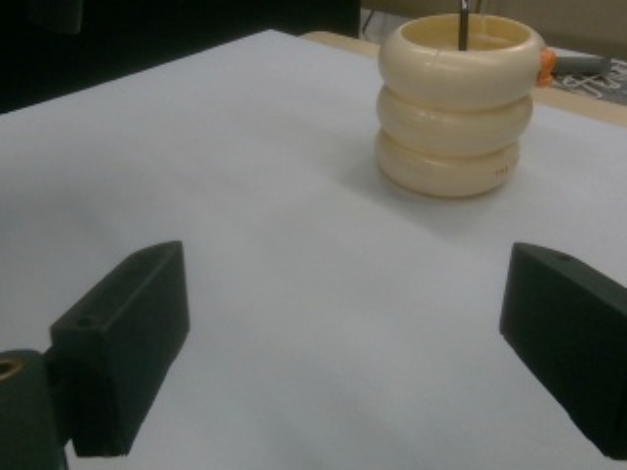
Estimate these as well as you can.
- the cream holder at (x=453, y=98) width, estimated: 4 inches
